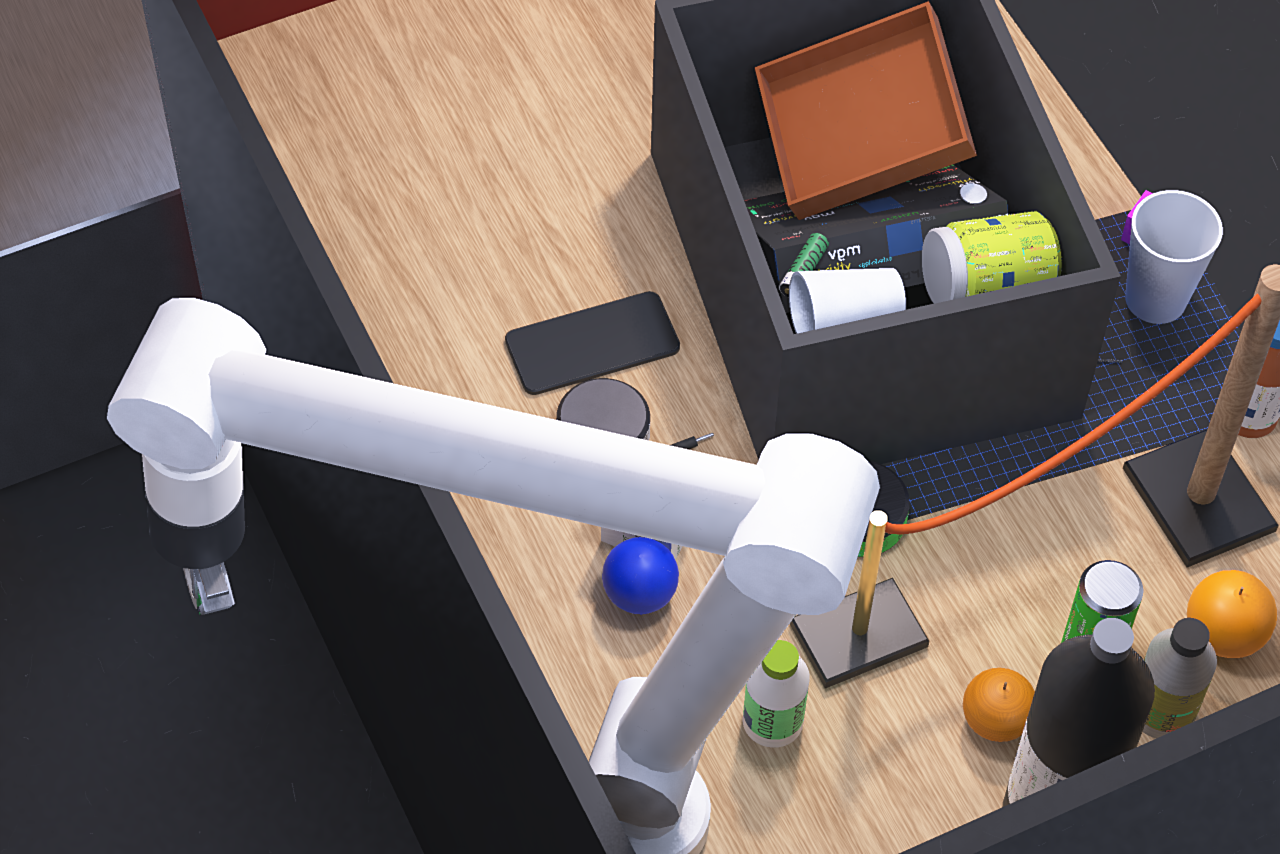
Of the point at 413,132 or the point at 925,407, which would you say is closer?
the point at 925,407

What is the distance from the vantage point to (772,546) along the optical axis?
1.760m

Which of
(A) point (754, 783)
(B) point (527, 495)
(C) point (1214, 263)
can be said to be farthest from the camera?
(C) point (1214, 263)

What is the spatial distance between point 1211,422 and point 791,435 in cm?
66.4

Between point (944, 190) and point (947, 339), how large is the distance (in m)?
0.224

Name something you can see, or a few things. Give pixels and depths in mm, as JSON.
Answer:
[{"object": "bottle", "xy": [776, 697], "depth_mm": 2246}, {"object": "plug", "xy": [691, 442], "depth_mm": 2472}]

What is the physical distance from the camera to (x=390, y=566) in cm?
251.0

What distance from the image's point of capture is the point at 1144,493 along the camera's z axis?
8.024ft

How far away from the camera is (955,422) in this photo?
96.32 inches

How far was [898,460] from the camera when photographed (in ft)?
8.119

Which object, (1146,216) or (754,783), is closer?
(754,783)

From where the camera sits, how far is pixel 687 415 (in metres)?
2.499

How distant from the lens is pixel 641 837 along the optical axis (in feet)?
7.300

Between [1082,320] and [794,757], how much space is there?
452mm

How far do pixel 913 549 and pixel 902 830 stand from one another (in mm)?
273

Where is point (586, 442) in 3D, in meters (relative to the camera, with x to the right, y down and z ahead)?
(-0.036, 0.010, 1.828)

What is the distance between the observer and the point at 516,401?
250.5 cm

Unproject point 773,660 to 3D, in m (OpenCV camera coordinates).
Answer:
(0.109, 0.191, 2.232)
